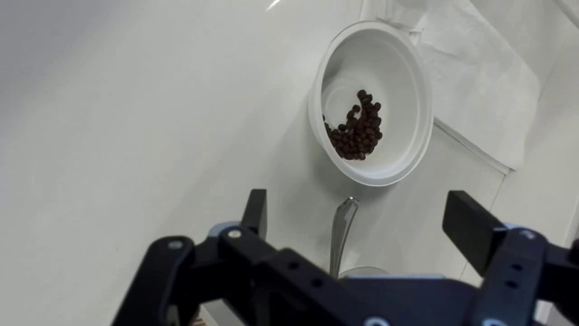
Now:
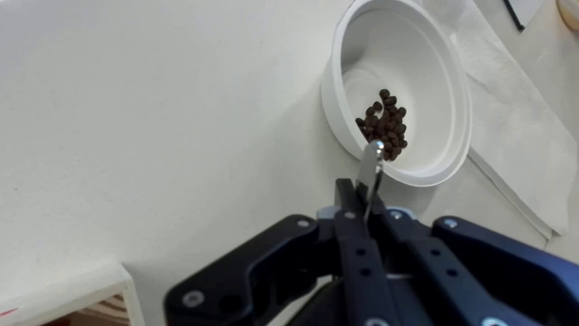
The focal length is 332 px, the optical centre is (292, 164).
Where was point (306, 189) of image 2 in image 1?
[304, 192]
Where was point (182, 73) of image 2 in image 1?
[201, 132]
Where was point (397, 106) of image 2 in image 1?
[373, 102]
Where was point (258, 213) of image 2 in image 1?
[272, 219]
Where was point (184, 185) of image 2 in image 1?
[218, 215]
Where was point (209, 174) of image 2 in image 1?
[234, 202]
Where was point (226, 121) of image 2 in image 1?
[239, 159]
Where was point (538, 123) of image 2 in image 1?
[504, 74]
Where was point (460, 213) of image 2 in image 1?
[428, 174]
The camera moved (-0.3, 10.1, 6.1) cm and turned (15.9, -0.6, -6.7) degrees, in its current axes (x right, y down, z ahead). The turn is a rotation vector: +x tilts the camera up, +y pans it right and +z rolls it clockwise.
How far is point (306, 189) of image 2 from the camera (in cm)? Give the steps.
Same point in image 1: (304, 192)
Lens distortion: small
Corrected for the turn = (304, 192) rotated by (-15.9, 0.6, 6.7) degrees = (299, 291)
Shift in y = 291 - 189 = 102 px
Pixels from centre = 291 - 164 = 127 px
Depth = (focal length · move down - pixels from centre · move ahead) / shift = (332 · 10.1 - 127 · 6.1) / 102 = (3353.2 - 774.7) / 102 = 2578.5 / 102 = 25.3 cm
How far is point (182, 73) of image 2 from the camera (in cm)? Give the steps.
Same point in image 1: (201, 132)
Lens distortion: small
Corrected for the turn = (201, 132) rotated by (-15.9, 0.6, 6.7) degrees = (203, 214)
Shift in y = 214 - 73 = 141 px
Pixels from centre = 214 - 164 = 50 px
Depth = (focal length · move down - pixels from centre · move ahead) / shift = (332 · 10.1 - 50 · 6.1) / 141 = (3353.2 - 305) / 141 = 3048.2 / 141 = 21.6 cm
